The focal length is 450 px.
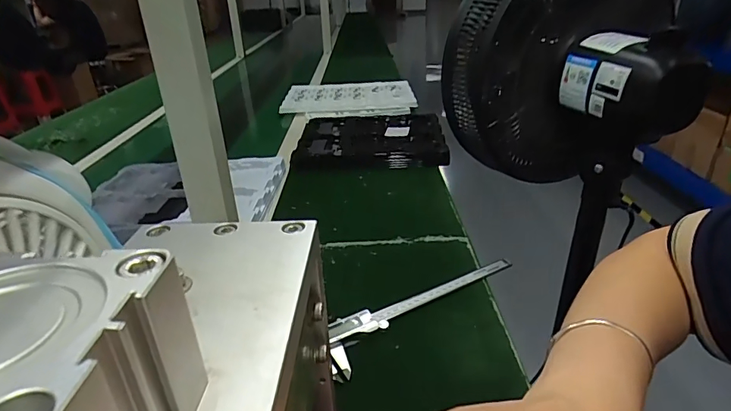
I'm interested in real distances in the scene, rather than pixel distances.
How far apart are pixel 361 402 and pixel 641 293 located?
251mm

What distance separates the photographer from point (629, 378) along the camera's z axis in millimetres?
244

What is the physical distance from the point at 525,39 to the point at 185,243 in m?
0.57

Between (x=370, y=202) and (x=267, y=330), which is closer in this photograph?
(x=267, y=330)

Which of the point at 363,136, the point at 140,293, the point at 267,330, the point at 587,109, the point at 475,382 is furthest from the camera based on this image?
the point at 363,136

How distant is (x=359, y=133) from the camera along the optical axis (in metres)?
1.03

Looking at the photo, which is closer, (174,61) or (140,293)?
(140,293)

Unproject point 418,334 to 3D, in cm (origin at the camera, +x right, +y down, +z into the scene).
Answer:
(5.6, 13.6, 47.6)

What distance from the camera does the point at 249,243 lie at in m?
0.19

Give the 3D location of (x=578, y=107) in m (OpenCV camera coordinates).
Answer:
(0.268, -0.123, 0.567)

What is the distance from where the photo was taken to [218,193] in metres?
0.50

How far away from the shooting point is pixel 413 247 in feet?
2.10

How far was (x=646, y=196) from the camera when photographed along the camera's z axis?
78.83 inches

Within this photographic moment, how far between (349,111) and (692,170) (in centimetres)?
159.4

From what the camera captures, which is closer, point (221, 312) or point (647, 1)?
point (221, 312)

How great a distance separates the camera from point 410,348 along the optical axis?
0.46 meters

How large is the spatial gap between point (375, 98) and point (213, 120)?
90.4cm

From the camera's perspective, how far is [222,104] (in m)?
2.41

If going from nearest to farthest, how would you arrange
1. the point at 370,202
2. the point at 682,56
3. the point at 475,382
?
1. the point at 475,382
2. the point at 682,56
3. the point at 370,202

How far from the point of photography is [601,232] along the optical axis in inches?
25.83

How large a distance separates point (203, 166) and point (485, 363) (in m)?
0.36

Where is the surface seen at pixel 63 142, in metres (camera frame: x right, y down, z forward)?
(-0.764, -0.160, 1.143)
